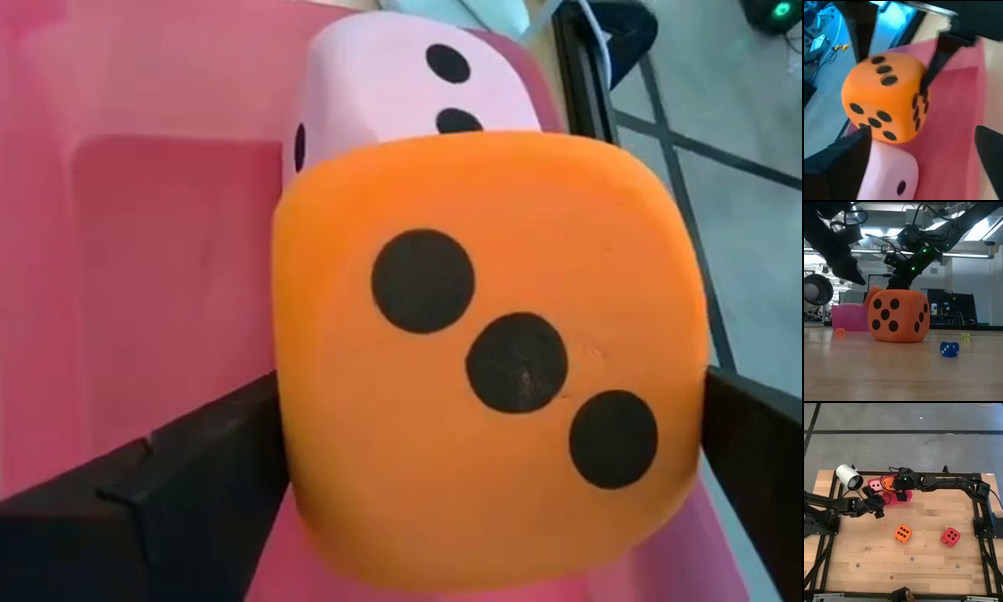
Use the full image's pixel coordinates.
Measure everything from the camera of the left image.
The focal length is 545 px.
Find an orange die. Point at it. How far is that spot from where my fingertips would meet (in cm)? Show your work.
Where the fingertips would meet: pixel (506, 392), depth: about 10.9 cm
Orange die: pixel (490, 352), depth: about 8.4 cm
Ahead = object depth - fingertip depth = 8.4 - 10.9 = -2.5 cm
Right of the fingertips: about -0.5 cm
Down from the fingertips: about -1.0 cm
Straight-line distance = sqrt(ahead^2 + right^2 + down^2) = sqrt((-2.5)^2 + (-0.5)^2 + (-1.0)^2) = 2.7 cm
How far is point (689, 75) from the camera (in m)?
2.231
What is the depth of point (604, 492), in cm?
8.8
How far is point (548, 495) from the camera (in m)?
0.087
